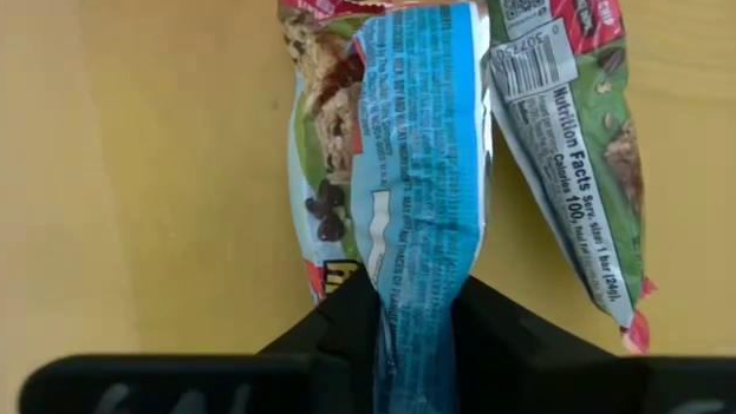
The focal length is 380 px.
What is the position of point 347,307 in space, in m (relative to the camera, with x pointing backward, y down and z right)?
(-0.075, 0.020, -0.004)

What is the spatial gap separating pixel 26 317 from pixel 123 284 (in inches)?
1.40

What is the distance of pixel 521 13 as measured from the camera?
0.106 metres

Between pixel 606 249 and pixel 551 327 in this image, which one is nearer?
pixel 551 327

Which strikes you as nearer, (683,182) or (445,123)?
(445,123)

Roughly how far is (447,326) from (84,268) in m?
0.122

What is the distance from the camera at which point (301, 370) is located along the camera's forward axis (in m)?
0.034

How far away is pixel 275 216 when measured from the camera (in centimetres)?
12.8

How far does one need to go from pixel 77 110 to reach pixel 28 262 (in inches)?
2.14

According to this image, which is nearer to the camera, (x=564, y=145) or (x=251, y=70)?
(x=564, y=145)

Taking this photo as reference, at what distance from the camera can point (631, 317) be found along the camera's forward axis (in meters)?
0.106

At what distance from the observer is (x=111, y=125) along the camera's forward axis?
126mm

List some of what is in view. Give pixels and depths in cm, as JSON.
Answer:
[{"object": "nutrition label", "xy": [573, 150], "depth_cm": 10.1}, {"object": "blue-wrapped granola bar", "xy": [419, 173], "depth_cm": 8.2}]

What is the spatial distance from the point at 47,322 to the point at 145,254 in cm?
4.2

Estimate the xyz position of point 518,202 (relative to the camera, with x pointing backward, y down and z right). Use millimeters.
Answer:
(-131, -2, 52)

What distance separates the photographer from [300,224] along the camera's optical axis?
0.105 m

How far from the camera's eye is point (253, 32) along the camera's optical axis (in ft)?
0.413

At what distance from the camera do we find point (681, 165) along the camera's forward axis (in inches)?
5.19
